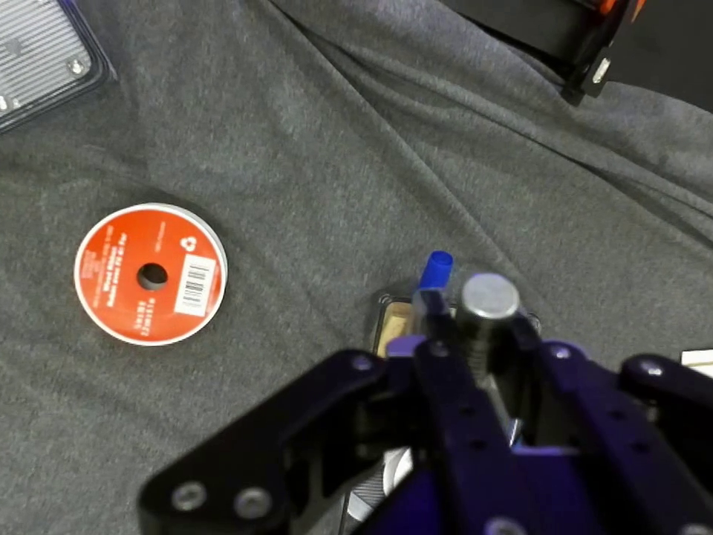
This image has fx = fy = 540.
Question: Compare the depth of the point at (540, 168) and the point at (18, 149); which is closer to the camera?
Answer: the point at (18, 149)

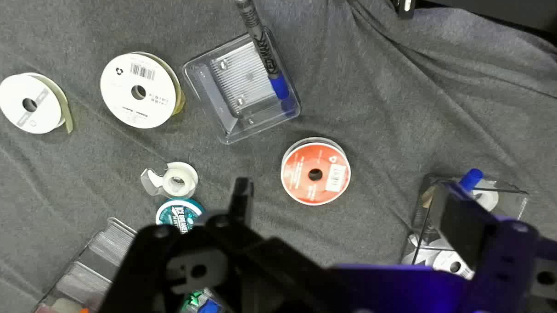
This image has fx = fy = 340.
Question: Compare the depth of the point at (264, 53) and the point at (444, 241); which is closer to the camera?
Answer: the point at (264, 53)

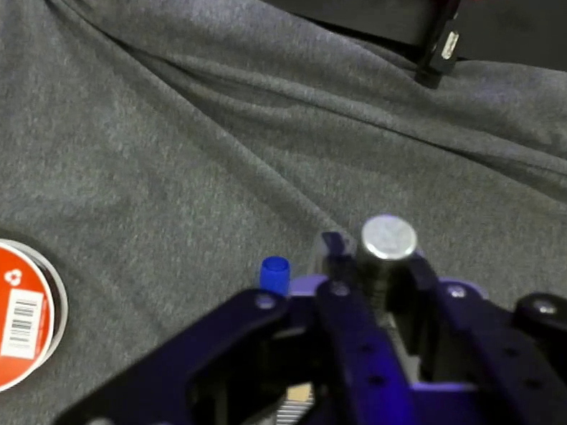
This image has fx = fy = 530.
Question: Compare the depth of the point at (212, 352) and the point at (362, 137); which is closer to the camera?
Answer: the point at (212, 352)

